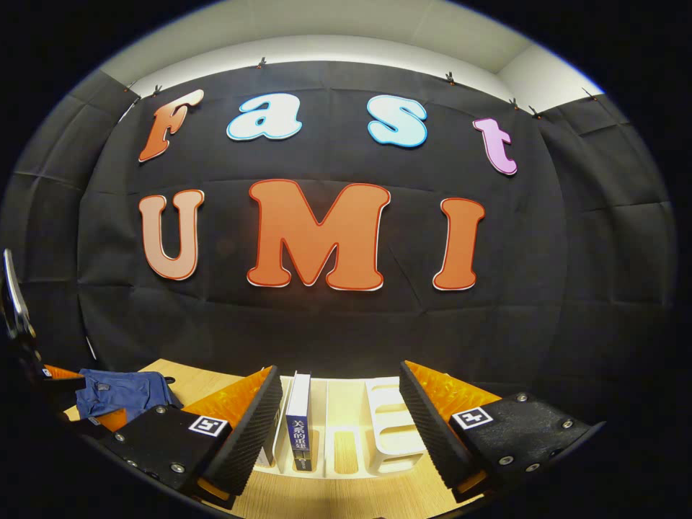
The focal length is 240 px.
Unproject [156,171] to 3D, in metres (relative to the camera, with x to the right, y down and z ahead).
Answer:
(-0.646, -0.354, 0.544)

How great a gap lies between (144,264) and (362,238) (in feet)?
2.470

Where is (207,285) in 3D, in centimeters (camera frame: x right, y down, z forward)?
(-42.0, 8.7, 61.7)

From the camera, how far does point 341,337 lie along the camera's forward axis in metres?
0.666

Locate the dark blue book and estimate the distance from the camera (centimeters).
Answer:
(299, 425), 24.4 centimeters

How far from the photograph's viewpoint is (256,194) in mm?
586

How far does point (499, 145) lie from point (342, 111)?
0.619 metres

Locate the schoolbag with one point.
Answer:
(121,393)

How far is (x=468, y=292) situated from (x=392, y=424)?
0.535 metres

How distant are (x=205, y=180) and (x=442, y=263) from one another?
778 millimetres

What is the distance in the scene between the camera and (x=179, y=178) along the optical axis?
1.844 ft

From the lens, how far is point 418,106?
0.618m

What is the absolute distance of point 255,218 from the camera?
0.603 metres

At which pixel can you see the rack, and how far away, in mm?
[391, 425], 307 mm

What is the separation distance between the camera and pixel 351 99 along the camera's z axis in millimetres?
598

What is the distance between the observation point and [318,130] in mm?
598

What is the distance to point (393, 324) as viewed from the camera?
0.672 m
